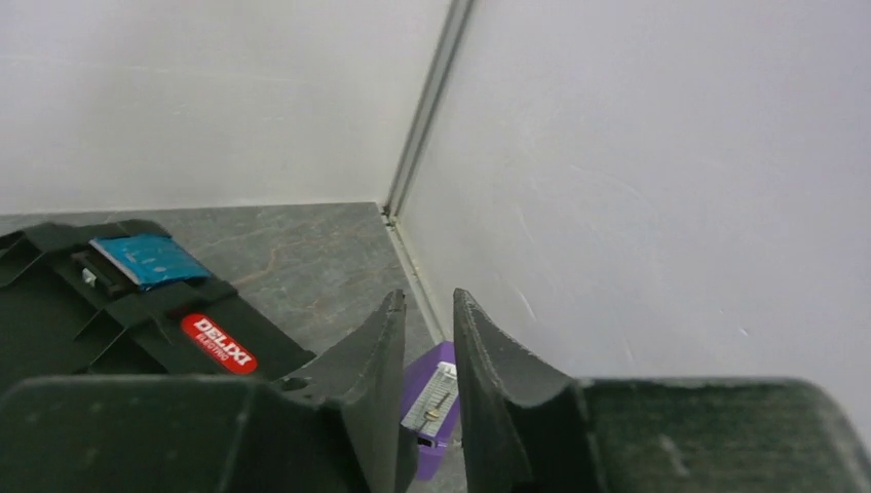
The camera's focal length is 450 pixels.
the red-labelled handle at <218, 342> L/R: left
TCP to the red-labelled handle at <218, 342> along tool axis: 9.6 cm
